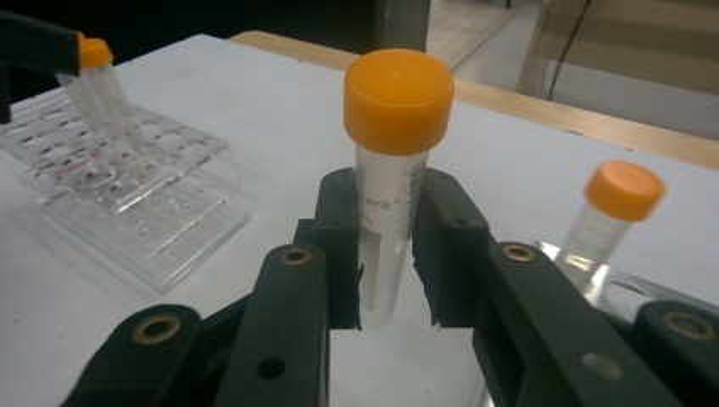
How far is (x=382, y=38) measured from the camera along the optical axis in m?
1.550

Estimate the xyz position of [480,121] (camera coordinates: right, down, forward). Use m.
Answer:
(0.129, -0.087, 0.391)

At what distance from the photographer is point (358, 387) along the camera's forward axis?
0.640 ft

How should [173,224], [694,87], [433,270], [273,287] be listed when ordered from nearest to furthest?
[273,287]
[433,270]
[173,224]
[694,87]

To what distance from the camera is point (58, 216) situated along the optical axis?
0.286 m

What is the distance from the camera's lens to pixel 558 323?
0.054m

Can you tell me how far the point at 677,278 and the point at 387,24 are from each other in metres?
1.547

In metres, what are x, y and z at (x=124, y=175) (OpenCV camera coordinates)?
(-0.138, -0.016, 0.216)

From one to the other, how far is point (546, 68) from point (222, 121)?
1412 mm

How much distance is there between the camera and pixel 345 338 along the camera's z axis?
0.216 m

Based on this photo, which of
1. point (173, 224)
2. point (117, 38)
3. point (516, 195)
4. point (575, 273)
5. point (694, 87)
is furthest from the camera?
point (694, 87)

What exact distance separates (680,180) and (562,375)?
377mm

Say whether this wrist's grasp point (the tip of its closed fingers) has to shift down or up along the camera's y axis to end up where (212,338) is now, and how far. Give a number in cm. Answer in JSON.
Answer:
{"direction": "down", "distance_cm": 1.7}

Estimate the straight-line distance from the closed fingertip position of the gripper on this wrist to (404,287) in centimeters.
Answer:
13.9

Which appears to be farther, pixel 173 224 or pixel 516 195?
pixel 516 195

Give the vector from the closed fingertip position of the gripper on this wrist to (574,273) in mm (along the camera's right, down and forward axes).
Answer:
(80, 23, 39)

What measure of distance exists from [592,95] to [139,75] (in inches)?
81.64

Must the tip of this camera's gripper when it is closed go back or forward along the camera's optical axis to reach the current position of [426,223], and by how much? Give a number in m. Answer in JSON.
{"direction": "back", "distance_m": 0.026}

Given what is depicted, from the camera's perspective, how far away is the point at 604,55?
1.275 m

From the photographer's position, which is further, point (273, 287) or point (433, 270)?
point (433, 270)

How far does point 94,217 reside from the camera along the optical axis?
11.23 inches

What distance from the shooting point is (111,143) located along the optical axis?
0.241m

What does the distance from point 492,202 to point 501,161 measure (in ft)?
0.197

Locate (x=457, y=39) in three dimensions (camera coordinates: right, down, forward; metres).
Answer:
(0.661, -1.103, 2.479)

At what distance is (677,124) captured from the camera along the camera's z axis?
1675 mm

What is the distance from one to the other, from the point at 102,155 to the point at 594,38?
1505 millimetres

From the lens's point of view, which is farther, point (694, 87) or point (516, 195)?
point (694, 87)
